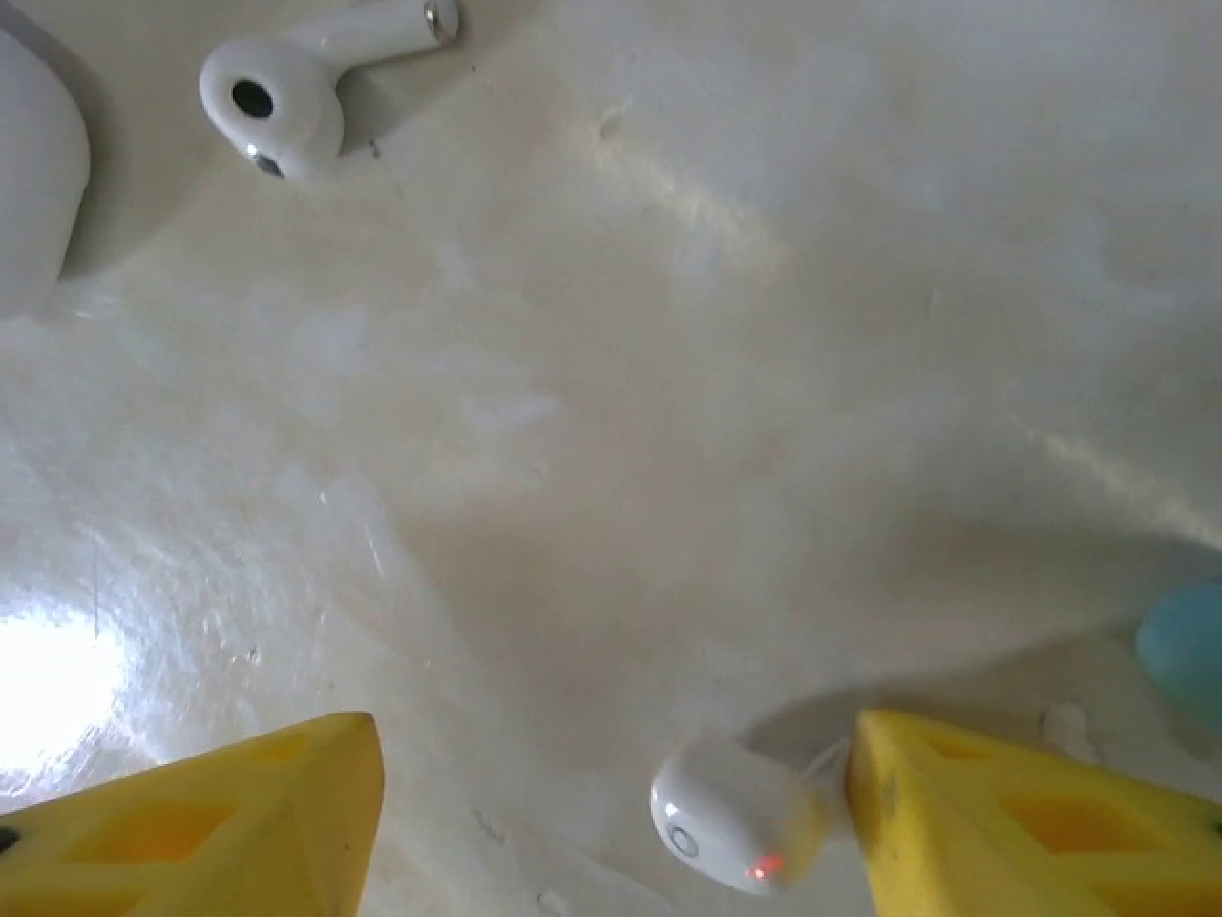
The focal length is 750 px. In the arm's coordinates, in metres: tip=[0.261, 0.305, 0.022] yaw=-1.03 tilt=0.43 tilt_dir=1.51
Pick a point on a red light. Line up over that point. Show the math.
Red light: at (768, 866)
Going straight down, the gripper lands at: (649, 699)
Offset right in the image: about 0.019 m
Offset up in the image: about -0.010 m
Image right, in the arm's axes = (cos(yaw), sin(yaw)) = (cos(-1.03), sin(-1.03)) = (0.515, -0.857)
Image up, in the arm's axes = (-sin(yaw), cos(yaw)) = (0.857, 0.515)
Move = offset right * image right + offset up * image up = 0.019 * (0.515, -0.857) + (-0.010) * (0.857, 0.515) = (0.001, -0.021) m
Target = tip + move = (0.261, 0.305) + (0.001, -0.021) = (0.262, 0.284) m
Distance to move = sqrt(0.001^2 + (-0.021)^2) = 0.021 m
Lined up already (within 0.02 m)? 0.021 >= 0.02, so no
